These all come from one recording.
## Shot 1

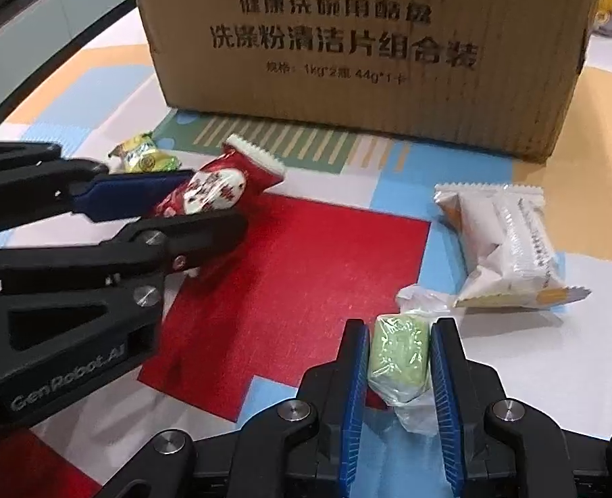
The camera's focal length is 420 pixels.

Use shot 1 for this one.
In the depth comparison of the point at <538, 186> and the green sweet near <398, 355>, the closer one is the green sweet near <398, 355>.
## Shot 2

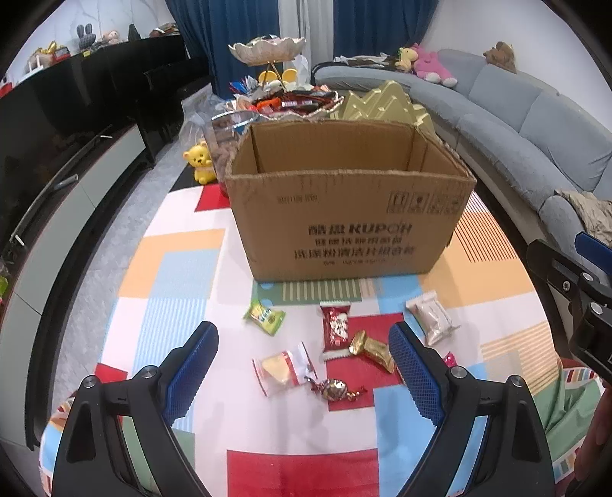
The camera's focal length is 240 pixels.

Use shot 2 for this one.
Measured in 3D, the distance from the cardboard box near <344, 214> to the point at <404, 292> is 5.6 inches.
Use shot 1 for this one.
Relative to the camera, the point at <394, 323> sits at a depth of 4.7 inches.
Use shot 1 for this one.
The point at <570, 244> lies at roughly 6.1 inches from the camera.
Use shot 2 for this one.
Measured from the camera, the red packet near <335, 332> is 9.1 inches away.
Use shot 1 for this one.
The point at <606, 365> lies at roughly 4.8 inches from the camera.
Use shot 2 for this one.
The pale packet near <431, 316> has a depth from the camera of 8.9 inches.
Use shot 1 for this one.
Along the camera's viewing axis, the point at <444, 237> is 6.7 inches out.
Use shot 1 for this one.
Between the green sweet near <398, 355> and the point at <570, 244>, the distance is 4.1 inches.
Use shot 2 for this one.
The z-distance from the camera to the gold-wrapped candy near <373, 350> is 8.7 inches.
